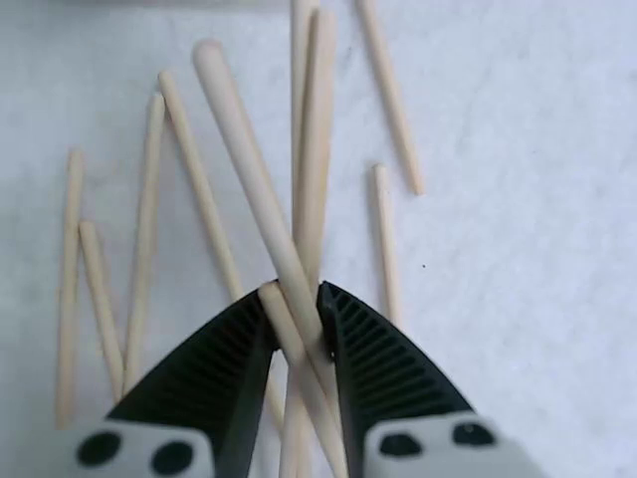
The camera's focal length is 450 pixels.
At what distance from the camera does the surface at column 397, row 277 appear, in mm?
170 mm from the camera.

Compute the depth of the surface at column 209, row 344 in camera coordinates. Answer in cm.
About 10.4 cm.

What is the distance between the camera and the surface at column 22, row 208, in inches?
Maybe 6.8 in.

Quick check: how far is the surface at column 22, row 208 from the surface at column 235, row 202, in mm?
Estimated: 81 mm.

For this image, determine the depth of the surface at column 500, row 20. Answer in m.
Its depth is about 0.166 m.

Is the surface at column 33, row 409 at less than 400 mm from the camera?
yes

